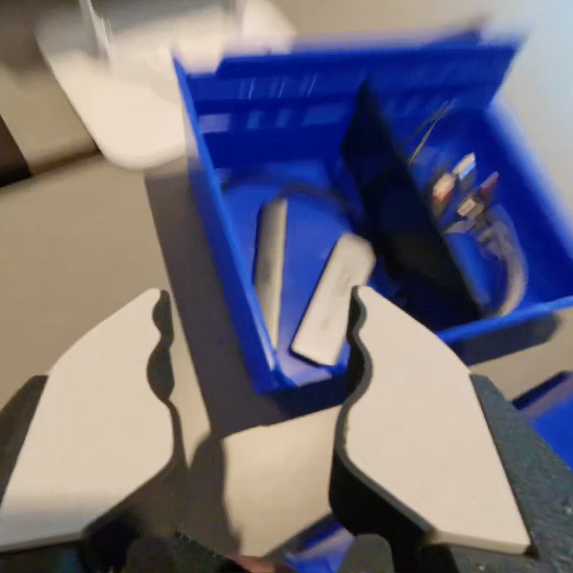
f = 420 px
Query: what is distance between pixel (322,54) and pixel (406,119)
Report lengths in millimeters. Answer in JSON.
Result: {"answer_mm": 110}
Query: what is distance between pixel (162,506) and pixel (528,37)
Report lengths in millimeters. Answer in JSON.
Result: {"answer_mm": 661}
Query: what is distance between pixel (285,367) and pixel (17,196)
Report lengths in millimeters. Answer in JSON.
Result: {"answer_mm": 234}
